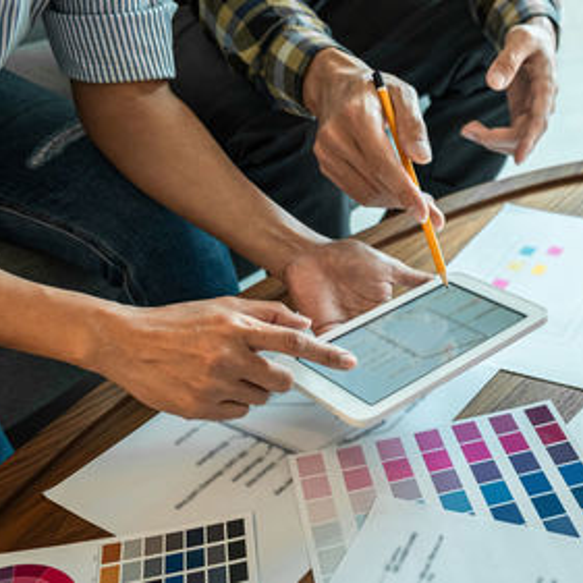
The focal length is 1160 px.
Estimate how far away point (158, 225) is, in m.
1.049
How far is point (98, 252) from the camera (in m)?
1.023
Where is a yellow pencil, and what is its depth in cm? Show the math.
Position in the image: (411, 175)
Opposite edges: (374, 71), (447, 285)
Span in the image = sqrt((447 - 374)^2 + (285 - 71)^2) = 226 px
Real span ≈ 16.5 cm
Distance = focal length * real span / span in the image = 1160 * 16.5 / 226 = 84.7 cm
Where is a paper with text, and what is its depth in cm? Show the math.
Position in the image: (233, 467)
Opposite edges: (54, 501), (494, 372)
Span in the image = sqrt((494 - 54)^2 + (501 - 372)^2) = 459 px
Real span ≈ 29.4 cm
Distance = focal length * real span / span in the image = 1160 * 29.4 / 459 = 74.3 cm
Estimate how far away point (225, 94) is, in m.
1.187
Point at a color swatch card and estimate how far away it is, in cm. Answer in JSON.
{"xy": [457, 482], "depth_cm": 72.5}
